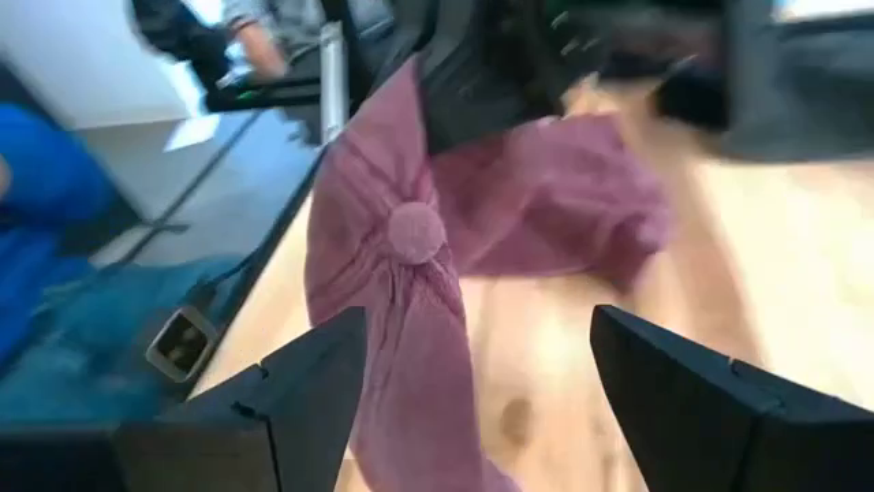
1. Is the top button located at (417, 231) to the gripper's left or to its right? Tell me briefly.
Left!
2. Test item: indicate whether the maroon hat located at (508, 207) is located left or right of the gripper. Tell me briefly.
right
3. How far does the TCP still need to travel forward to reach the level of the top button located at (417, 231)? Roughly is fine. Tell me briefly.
4cm in the pointing direction.
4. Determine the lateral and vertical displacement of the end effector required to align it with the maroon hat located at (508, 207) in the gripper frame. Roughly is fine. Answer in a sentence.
It's 4cm to the right and 4cm down in the gripper's frame.
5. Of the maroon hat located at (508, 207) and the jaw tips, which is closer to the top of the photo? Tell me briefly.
The maroon hat located at (508, 207) is closer to the top edge than the jaw tips.
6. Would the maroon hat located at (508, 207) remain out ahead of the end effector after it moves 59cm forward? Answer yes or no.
no
